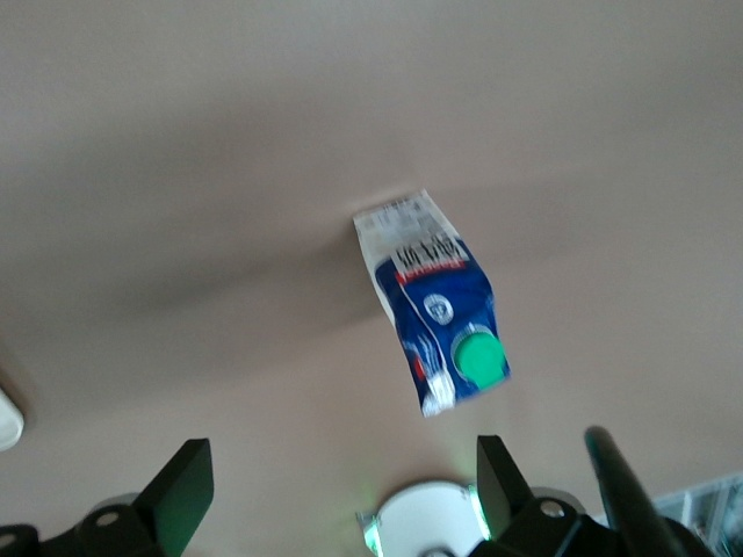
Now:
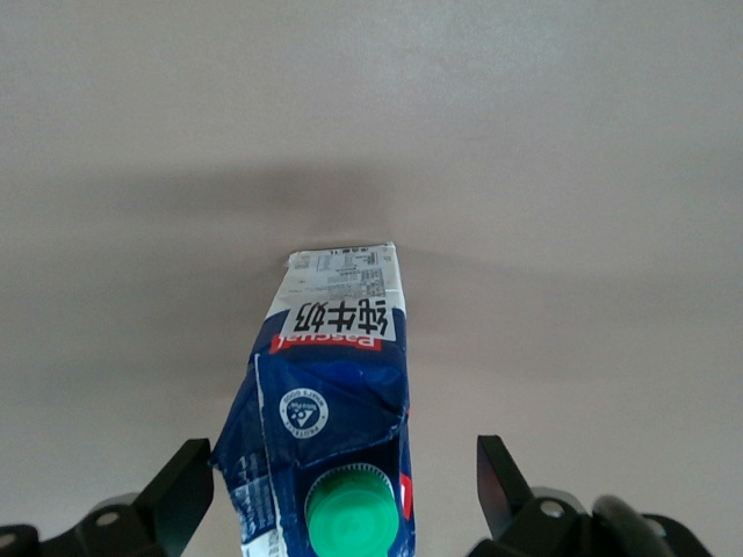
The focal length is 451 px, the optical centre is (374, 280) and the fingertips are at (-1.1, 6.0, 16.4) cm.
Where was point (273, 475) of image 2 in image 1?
[439, 343]
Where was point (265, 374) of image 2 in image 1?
[410, 295]
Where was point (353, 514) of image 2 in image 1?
[481, 352]
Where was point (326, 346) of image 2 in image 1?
[433, 272]
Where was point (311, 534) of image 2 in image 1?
[462, 367]
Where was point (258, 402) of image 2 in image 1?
[413, 310]
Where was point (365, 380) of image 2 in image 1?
[464, 283]
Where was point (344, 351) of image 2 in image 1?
[445, 272]
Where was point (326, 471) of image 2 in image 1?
[461, 335]
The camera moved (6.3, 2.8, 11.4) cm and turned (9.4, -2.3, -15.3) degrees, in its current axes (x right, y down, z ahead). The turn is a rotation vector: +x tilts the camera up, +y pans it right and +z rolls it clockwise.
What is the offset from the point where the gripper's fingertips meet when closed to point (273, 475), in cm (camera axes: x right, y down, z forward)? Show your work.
In image 1: (439, 343)
Lens distortion: small
Corrected for the turn = (439, 343) rotated by (-9.4, 2.3, 15.3) degrees = (430, 439)
Parallax in x = 430 - 273 = 157 px
Pixels from centre = 430 - 374 = 56 px
Depth = (focal length * move right - pixels from centre * move ahead) / parallax = (451 * 6.3 - 56 * 11.4) / 157 = (2841.3 - 638.4) / 157 = 2202.9 / 157 = 14.0 cm
Right of the camera = (x - centre x) * depth / focal length = (273 - 374) * 14.0 / 451 = -3.1 cm
Down from the camera = (y - centre y) * depth / focal length = (475 - 280) * 14.0 / 451 = 6.1 cm
Offset = (right, down, depth) - fingertips = (-3.1, 6.1, 14.0) - (-1.1, 6.0, 16.4) = (-2.0, 0.1, -2.4) cm
Is that point where the fingertips would close? maybe
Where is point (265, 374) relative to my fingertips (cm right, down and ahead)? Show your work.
In image 1: (410, 295)
Lens distortion: small
Corrected for the turn = (410, 295) rotated by (-9.4, 2.3, 15.3) degrees = (414, 381)
Parallax in x = 414 - 265 = 149 px
Pixels from centre = 414 - 374 = 40 px
Depth = (focal length * move right - pixels from centre * move ahead) / parallax = (451 * 6.3 - 40 * 11.4) / 149 = (2841.3 - 456) / 149 = 2385.3 / 149 = 16.0 cm
Right of the camera = (x - centre x) * depth / focal length = (265 - 374) * 16.0 / 451 = -3.9 cm
Down from the camera = (y - centre y) * depth / focal length = (374 - 280) * 16.0 / 451 = 3.3 cm
Offset = (right, down, depth) - fingertips = (-3.9, 3.3, 16.0) - (-1.1, 6.0, 16.4) = (-2.8, -2.7, -0.4) cm
Is that point where the fingertips would close? no
